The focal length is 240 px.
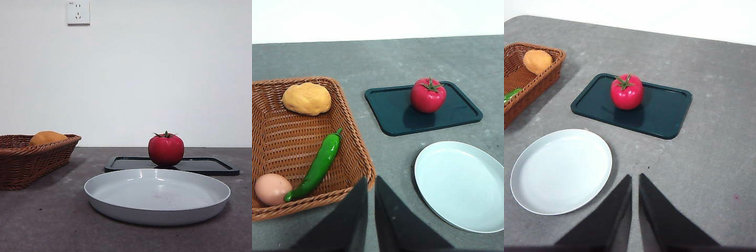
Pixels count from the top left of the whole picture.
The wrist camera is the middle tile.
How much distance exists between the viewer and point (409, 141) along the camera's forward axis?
1.667 feet

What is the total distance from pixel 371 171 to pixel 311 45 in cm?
54.1

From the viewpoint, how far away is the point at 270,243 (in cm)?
32.6

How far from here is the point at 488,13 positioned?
0.946m

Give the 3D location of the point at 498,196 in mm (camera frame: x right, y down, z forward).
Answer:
(216, 128, 435)

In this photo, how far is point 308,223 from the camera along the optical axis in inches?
13.90

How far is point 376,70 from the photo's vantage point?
0.695 metres

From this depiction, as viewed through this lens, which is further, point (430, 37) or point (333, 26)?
point (430, 37)

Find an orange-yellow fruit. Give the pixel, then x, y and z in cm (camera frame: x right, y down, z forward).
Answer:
[307, 98], at (-13.6, -5.4, 45.6)

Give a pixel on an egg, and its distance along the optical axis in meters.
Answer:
(272, 189), 0.333 meters

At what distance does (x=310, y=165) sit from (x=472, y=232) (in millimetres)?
275

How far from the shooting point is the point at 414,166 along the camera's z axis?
1.439ft

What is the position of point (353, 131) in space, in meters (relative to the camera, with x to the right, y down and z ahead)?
(-0.044, 0.010, 0.417)

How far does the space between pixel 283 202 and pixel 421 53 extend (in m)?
0.660

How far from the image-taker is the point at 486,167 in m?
0.480

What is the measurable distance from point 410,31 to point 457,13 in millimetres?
188

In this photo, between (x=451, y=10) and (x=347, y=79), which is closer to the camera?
(x=347, y=79)

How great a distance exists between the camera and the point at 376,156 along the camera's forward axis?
46.5 centimetres

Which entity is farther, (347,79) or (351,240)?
(347,79)

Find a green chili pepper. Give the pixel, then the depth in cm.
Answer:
(319,165), 38.3 cm
